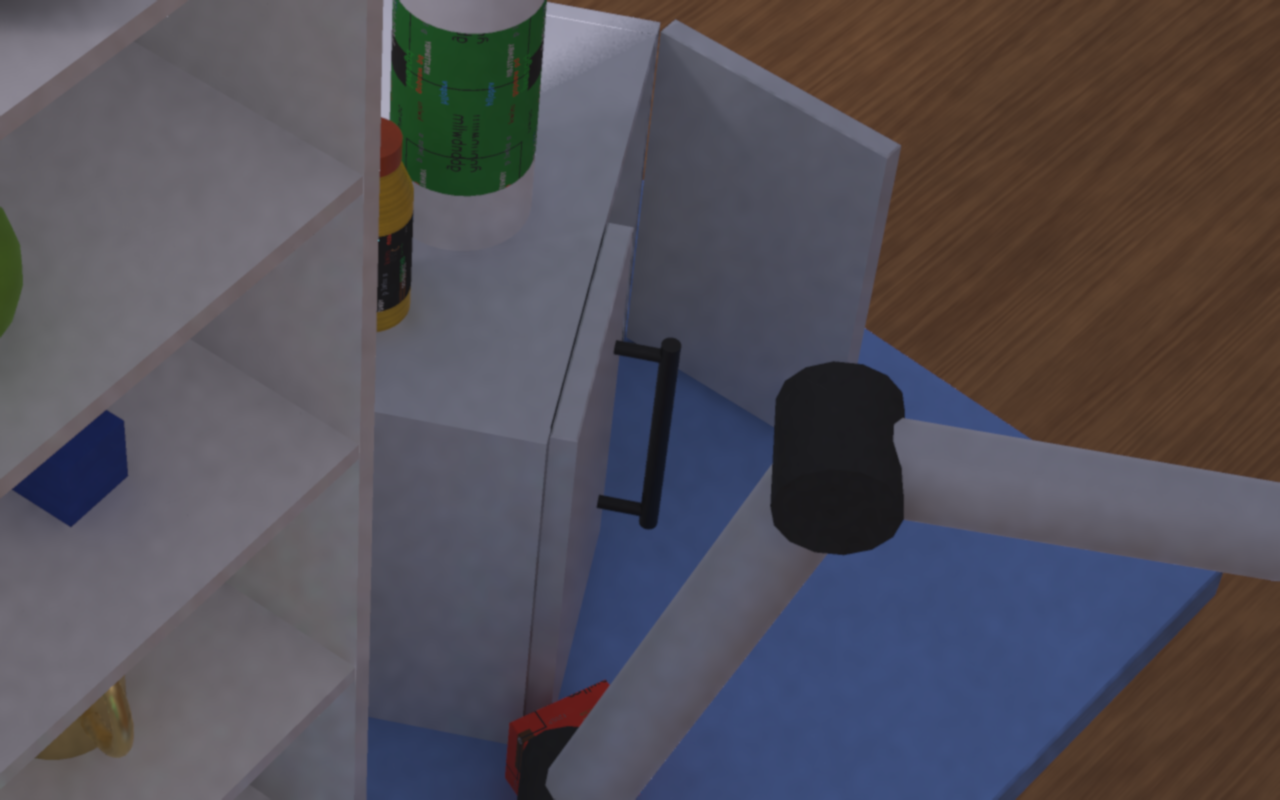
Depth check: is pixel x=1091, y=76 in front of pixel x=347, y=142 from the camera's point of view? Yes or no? no
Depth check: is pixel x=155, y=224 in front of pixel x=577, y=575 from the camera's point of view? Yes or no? yes
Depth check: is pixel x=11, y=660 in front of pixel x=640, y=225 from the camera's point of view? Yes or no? yes
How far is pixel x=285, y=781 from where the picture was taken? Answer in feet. about 5.2 feet
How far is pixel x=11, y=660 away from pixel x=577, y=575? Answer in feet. about 1.5 feet
